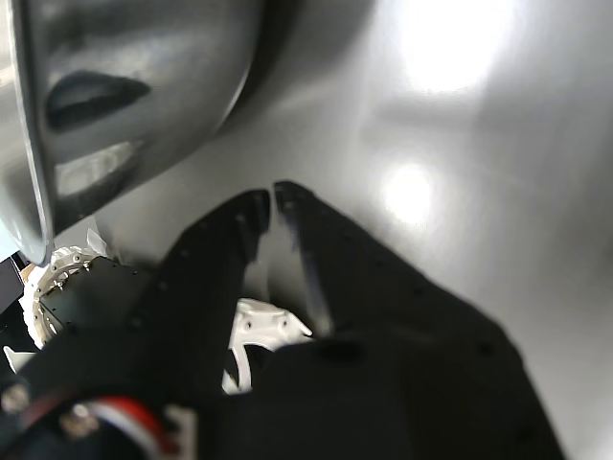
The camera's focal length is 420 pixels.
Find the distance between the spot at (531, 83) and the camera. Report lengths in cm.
approx. 9.8 centimetres
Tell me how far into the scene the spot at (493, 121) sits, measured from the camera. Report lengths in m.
approx. 0.112 metres
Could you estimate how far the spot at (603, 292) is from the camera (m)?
approx. 0.109 metres
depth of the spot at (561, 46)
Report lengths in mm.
approx. 85 millimetres
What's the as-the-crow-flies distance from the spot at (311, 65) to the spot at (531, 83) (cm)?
approx. 7.9 centimetres
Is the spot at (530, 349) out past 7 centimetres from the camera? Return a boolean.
true
